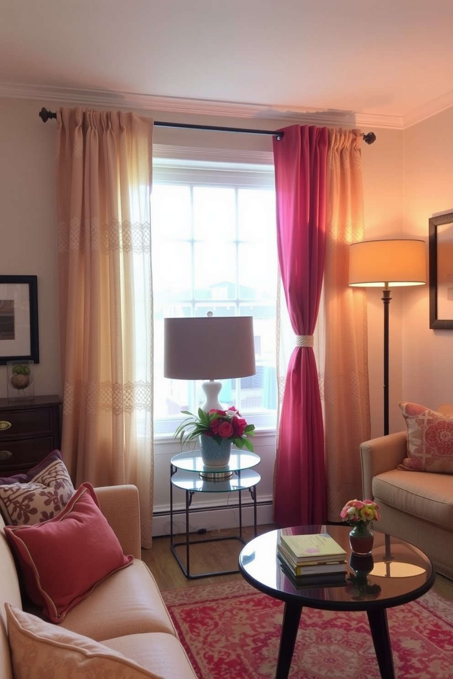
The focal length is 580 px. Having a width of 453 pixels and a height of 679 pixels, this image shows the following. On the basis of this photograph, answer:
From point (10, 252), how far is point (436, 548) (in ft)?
9.47

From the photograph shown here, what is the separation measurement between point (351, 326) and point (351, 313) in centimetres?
9

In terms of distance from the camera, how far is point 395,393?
422cm

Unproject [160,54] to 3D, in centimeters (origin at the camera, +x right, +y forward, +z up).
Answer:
(-34, 302, 149)

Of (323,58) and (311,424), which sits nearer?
(323,58)

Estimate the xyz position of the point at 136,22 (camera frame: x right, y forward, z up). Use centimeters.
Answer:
(-42, 269, 148)

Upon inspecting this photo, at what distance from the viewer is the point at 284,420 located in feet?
12.5

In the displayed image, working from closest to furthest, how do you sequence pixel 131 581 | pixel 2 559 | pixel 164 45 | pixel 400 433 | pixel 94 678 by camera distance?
pixel 94 678 → pixel 2 559 → pixel 131 581 → pixel 164 45 → pixel 400 433

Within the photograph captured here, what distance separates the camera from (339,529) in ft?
8.43

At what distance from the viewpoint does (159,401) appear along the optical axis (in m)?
3.89

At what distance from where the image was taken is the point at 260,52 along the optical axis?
3.01m

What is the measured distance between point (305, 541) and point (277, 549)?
13cm

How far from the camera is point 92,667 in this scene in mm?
1147

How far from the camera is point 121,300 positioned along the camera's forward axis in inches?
137

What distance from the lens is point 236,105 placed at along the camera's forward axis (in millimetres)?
3746

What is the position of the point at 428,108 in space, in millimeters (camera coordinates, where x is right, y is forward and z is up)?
(1330, 3812, 1522)

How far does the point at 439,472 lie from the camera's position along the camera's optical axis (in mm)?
3254

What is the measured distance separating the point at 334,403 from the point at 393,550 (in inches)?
62.6

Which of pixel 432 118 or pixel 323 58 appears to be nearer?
pixel 323 58

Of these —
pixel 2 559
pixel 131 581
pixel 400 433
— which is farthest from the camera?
pixel 400 433

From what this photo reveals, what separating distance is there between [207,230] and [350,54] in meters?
1.43

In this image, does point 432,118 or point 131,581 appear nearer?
point 131,581

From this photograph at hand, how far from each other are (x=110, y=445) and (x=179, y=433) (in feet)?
1.73
